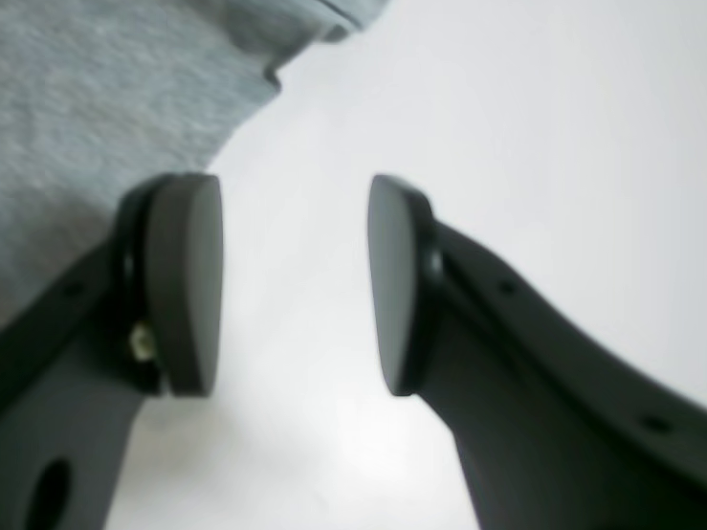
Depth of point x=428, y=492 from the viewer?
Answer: 21.7 centimetres
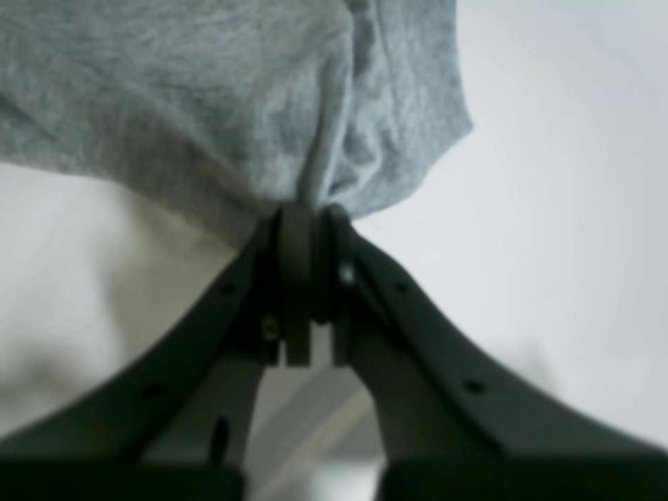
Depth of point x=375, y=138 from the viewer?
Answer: 12.9 centimetres
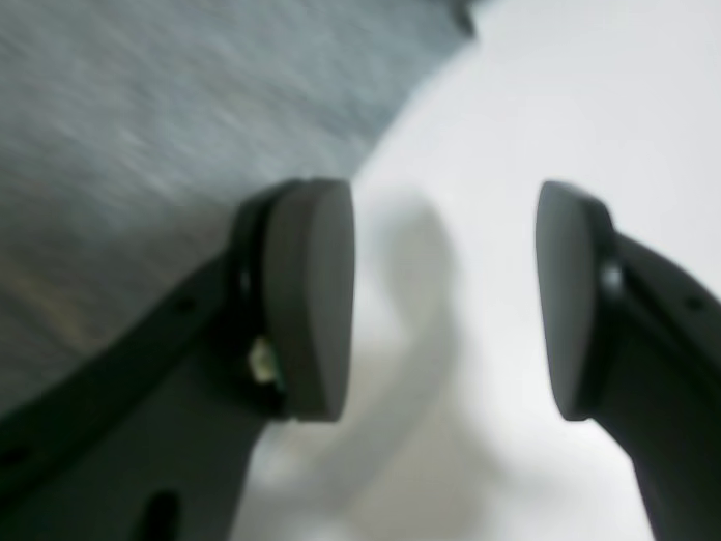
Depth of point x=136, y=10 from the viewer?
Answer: 18.0 centimetres
